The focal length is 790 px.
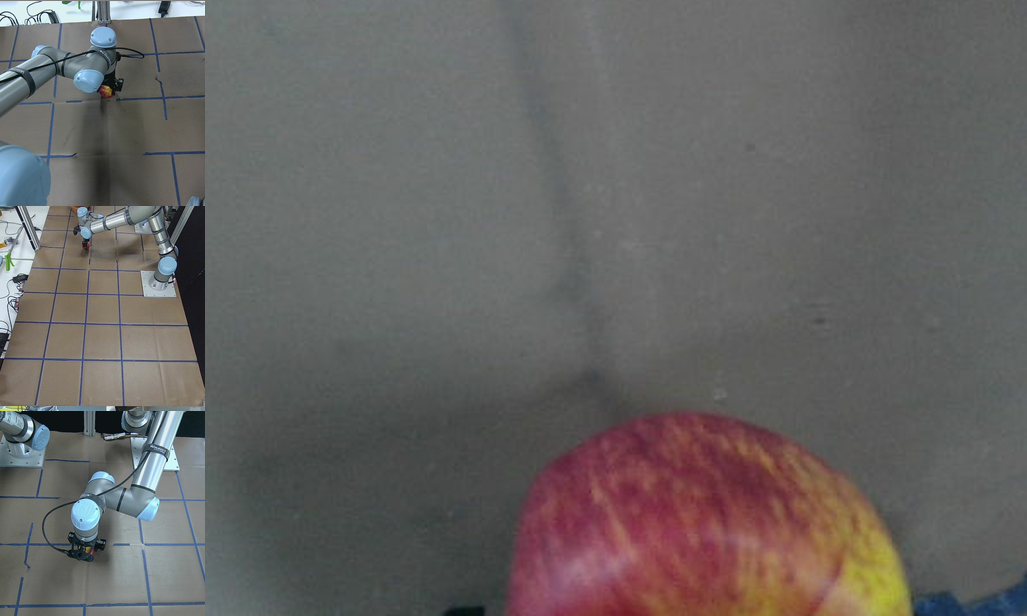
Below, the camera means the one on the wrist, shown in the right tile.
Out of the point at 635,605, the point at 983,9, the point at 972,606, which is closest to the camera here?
the point at 635,605

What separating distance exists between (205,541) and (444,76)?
11.3 centimetres

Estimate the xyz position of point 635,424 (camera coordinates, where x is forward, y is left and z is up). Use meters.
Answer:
(0.147, -0.004, -0.022)

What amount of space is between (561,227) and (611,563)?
0.242 feet

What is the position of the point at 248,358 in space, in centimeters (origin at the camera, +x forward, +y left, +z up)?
(16.5, 7.6, -1.1)

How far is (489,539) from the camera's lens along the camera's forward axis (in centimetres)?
17.1

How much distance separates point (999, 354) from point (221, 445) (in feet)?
0.541

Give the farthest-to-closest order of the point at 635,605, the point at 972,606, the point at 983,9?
the point at 972,606 > the point at 983,9 > the point at 635,605

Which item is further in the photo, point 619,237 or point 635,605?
point 619,237

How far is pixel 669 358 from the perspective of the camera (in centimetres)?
16.4

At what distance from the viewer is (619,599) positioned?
107 mm

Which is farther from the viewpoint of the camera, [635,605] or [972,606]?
[972,606]

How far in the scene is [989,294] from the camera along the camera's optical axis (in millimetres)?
161

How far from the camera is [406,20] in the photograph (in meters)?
0.154

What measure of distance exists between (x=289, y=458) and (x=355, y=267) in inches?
1.75

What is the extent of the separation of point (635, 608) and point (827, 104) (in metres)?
0.102

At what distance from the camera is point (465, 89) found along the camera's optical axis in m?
0.156

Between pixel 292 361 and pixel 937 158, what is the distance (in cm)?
13.7

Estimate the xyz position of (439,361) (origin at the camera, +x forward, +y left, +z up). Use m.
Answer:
(0.165, 0.037, -0.011)

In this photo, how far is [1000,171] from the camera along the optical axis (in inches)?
6.18

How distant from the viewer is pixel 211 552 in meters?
0.172

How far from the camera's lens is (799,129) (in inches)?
6.15

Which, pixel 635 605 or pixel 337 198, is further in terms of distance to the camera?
pixel 337 198
